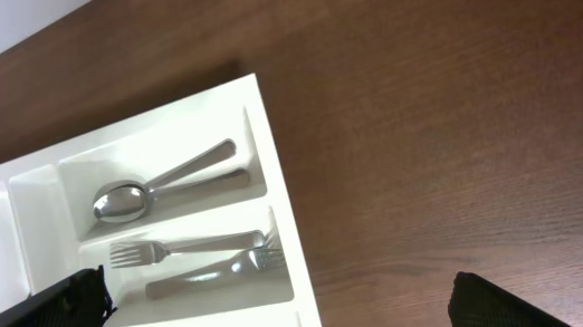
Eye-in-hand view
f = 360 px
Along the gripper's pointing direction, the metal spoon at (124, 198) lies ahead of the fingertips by 29 cm.
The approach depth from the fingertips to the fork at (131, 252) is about 27 cm.
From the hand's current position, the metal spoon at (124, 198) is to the left.
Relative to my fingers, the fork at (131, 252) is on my left.
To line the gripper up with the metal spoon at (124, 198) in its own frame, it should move 18 cm left and 15 cm down.
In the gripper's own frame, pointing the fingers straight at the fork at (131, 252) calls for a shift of 18 cm left and 21 cm down.
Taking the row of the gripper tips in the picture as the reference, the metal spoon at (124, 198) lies above it.
